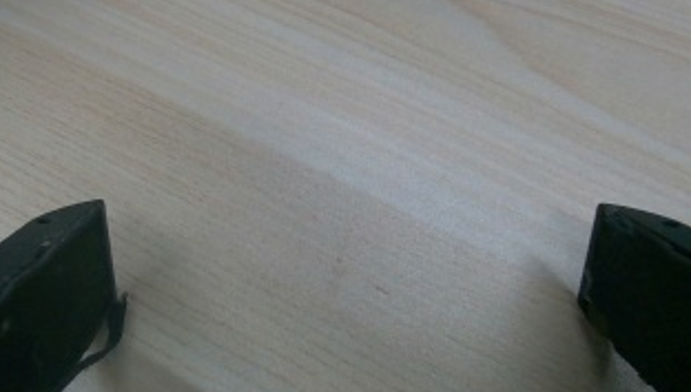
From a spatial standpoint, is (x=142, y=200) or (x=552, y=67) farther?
(x=552, y=67)

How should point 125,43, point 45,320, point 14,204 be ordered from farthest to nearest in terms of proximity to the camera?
1. point 125,43
2. point 14,204
3. point 45,320

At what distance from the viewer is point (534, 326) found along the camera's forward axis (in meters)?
0.10

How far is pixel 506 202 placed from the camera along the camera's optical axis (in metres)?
0.11

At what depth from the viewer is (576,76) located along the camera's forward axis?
0.429 ft

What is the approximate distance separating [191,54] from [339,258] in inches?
2.67

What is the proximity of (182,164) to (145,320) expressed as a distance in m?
0.04

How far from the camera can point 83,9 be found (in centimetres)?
12.8

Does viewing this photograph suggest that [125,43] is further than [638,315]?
Yes

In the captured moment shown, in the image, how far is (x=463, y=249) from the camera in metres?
0.11

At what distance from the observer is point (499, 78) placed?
128mm

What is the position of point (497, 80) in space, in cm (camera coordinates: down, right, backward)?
(-3.0, 3.9, -12.8)

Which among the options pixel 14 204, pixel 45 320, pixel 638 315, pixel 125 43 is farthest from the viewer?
pixel 125 43

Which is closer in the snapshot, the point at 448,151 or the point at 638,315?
the point at 638,315

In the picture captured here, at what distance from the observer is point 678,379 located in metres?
0.07

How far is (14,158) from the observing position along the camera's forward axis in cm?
10.7

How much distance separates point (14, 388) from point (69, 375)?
0.01 m

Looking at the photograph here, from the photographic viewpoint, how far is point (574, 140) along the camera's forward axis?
0.12 m

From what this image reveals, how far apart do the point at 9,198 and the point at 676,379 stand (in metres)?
0.13

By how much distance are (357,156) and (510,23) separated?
0.204 ft

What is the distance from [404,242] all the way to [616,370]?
4.7cm

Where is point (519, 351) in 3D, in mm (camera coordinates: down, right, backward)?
(31, 34, -99)

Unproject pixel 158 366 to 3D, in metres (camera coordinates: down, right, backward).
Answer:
(0.033, -0.036, -0.091)
